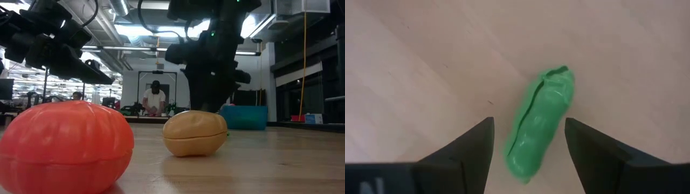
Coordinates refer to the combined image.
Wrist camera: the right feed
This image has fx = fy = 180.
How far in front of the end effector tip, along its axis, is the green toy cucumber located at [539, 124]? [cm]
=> 1.1
